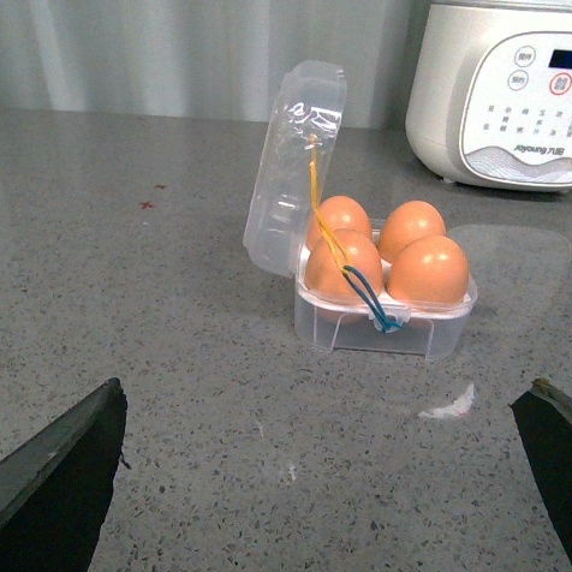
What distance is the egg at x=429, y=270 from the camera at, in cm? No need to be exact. 24
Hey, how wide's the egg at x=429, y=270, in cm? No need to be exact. 4
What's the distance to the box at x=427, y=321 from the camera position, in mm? 250
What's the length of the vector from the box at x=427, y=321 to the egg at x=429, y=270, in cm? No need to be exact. 3
